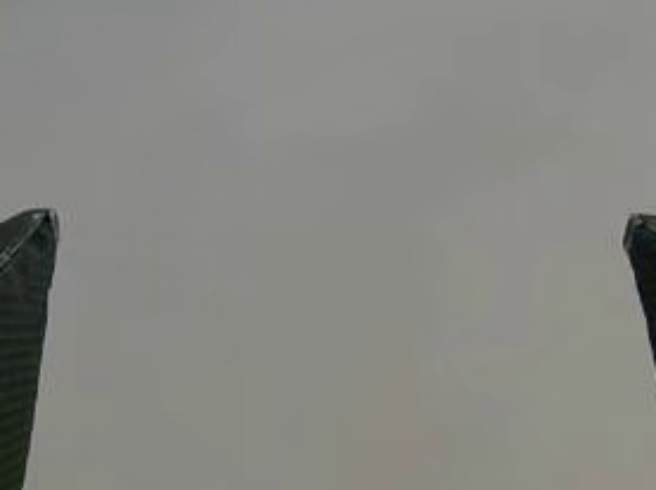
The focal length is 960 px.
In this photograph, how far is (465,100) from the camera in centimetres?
40.4

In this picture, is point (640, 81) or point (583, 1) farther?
point (583, 1)

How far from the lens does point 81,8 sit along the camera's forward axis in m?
0.474

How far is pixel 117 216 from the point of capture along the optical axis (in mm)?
349

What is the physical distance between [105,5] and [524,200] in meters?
0.251

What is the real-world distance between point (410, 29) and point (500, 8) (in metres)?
0.052

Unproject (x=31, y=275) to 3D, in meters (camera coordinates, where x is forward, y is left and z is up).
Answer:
(0.100, 0.032, -0.003)

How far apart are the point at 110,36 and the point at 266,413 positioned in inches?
9.50

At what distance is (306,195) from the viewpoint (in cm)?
35.7

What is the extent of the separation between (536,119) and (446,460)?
6.78 inches

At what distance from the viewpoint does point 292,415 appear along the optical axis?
0.936 ft

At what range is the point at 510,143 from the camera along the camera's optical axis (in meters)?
0.381

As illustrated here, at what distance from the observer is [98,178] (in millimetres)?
366

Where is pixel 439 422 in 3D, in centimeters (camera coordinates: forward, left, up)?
(28.4, -3.2, -5.0)

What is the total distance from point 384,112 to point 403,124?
11mm

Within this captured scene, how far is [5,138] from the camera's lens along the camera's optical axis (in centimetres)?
38.6

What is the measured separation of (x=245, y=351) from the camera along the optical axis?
0.992 feet

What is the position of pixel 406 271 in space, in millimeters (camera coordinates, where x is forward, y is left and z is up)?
(327, -27, -8)

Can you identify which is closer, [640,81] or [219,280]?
[219,280]

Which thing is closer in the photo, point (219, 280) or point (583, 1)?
point (219, 280)

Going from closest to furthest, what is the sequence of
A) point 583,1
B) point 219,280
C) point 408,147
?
point 219,280 < point 408,147 < point 583,1

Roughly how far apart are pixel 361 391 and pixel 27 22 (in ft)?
0.937

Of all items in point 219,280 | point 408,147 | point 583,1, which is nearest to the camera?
point 219,280
